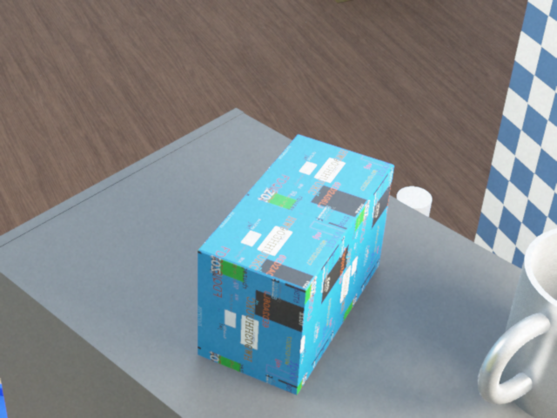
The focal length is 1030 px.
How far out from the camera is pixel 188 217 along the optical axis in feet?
2.13

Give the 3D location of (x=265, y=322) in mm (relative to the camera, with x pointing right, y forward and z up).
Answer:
(-7, 519, -57)

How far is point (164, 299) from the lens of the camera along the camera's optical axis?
1.943 feet

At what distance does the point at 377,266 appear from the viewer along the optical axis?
620 mm

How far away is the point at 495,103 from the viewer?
258.7 centimetres

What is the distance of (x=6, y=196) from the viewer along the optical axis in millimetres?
2202

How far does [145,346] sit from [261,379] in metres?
0.07

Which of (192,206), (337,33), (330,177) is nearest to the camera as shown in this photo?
(330,177)

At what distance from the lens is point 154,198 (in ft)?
2.18

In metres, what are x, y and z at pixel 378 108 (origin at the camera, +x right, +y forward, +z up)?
(0.246, 2.542, 0.248)

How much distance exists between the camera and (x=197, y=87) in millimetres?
2575

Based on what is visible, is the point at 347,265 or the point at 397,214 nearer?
the point at 347,265

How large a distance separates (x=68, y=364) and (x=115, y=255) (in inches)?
2.77

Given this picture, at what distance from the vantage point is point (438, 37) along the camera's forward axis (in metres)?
2.83

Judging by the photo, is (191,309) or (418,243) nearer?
(191,309)

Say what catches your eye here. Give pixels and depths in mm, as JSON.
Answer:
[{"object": "box", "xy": [291, 262], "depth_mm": 507}]

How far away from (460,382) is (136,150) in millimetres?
1865

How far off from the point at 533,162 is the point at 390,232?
619 mm
